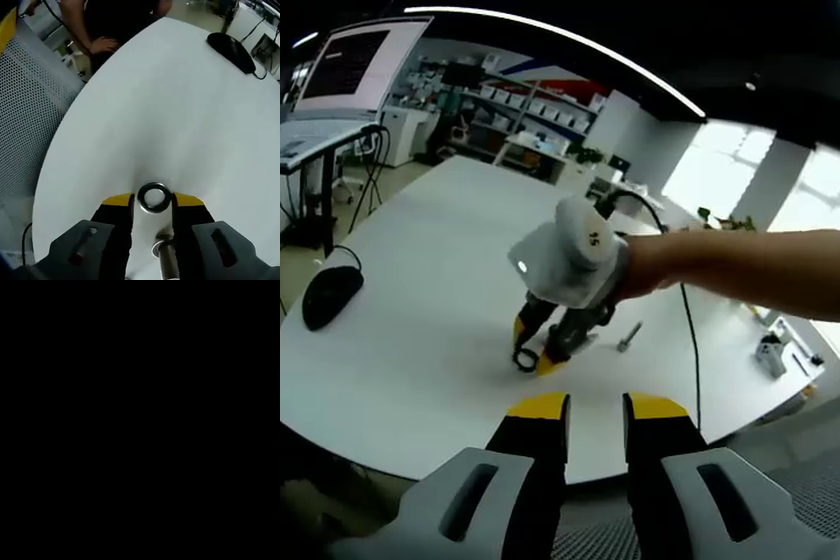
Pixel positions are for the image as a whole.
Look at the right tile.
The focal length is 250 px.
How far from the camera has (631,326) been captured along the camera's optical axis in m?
0.449

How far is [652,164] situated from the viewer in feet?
14.887

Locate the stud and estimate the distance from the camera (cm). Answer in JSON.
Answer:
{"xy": [629, 339], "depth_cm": 37.1}

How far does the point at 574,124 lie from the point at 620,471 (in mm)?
5567

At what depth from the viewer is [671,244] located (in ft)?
0.678

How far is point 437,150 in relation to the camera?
11.412 ft

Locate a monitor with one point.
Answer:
(345,65)

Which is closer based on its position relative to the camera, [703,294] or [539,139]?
[703,294]

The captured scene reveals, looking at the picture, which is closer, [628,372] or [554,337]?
[554,337]

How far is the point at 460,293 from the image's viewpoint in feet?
1.119

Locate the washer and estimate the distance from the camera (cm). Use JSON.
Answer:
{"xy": [521, 359], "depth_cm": 29.4}

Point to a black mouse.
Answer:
[330, 293]

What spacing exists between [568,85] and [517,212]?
516.5cm

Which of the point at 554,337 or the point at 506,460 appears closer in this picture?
the point at 506,460

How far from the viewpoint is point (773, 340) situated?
25.19 inches

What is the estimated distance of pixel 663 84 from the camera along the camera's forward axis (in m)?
2.971

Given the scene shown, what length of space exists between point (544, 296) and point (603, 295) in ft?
0.190

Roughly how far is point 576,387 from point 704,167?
4.162 metres

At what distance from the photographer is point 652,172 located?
446.9 cm

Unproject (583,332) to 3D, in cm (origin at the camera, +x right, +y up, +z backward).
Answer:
(2.2, -5.0, -23.1)

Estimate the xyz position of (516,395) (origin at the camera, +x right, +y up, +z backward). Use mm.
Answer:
(-52, -126, -250)
